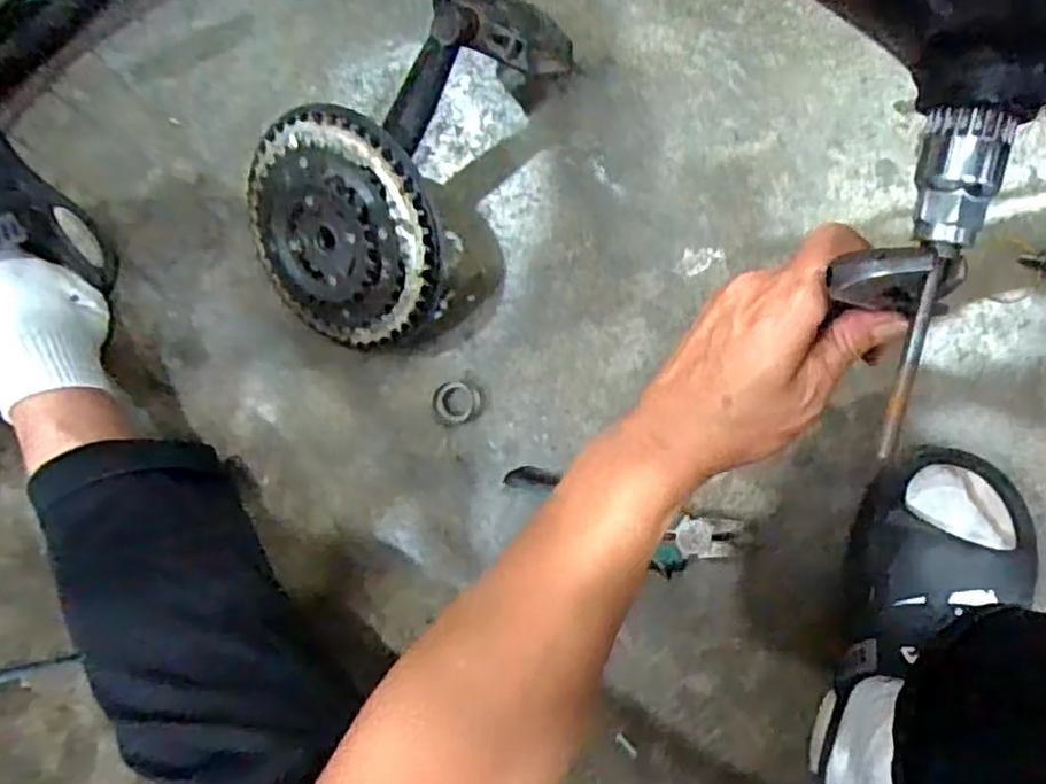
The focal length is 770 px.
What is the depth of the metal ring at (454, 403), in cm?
59.7
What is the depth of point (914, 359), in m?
0.301
